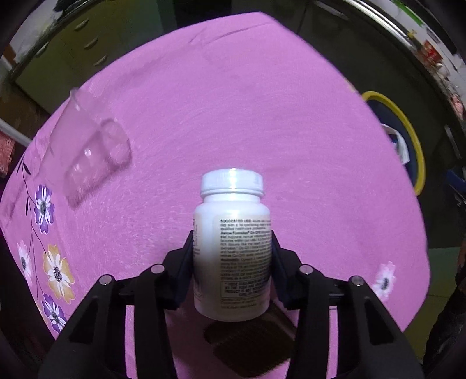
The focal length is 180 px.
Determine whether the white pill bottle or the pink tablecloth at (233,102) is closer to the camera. the white pill bottle
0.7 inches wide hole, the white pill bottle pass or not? no
